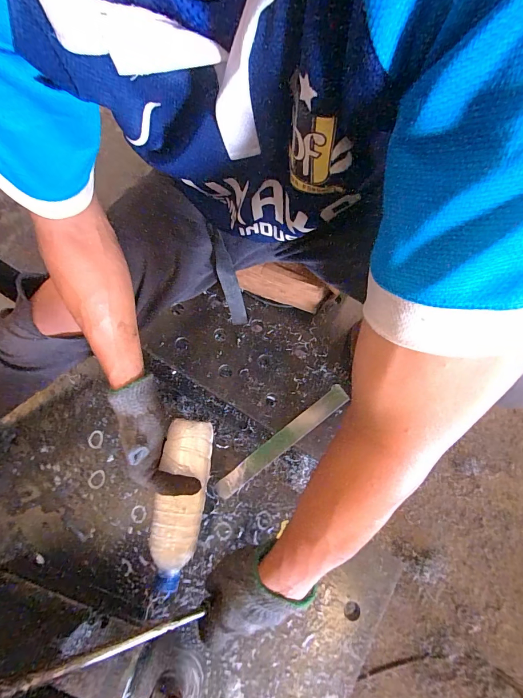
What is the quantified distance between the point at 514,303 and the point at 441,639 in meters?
1.600

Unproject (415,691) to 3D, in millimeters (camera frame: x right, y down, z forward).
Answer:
(531, 1178, 1181)

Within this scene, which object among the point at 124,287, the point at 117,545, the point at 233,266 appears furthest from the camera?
the point at 117,545

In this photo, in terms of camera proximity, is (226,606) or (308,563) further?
(226,606)

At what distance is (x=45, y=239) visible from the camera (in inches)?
14.26

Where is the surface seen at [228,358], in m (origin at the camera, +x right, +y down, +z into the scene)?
(-0.063, 0.019, 0.651)

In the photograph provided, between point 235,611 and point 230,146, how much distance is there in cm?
45.3

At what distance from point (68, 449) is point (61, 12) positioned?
598 mm

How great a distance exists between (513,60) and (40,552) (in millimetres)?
738

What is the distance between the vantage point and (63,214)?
0.346 meters

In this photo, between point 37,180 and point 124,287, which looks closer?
point 37,180

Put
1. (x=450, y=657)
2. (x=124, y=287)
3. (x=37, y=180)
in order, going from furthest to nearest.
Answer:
(x=450, y=657), (x=124, y=287), (x=37, y=180)

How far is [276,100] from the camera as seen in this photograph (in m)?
0.208

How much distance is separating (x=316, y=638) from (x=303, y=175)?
0.632 m

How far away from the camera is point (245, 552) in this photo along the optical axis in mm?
397

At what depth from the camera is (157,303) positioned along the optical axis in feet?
1.594

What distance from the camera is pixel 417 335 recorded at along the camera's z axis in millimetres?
174

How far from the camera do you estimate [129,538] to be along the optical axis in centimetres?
55.9

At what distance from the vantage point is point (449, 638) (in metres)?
1.221

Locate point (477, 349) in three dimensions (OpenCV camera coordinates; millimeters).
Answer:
(105, 0, 168)

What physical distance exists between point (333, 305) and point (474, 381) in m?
0.518

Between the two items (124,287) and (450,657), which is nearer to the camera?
(124,287)

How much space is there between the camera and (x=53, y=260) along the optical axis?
0.372 m
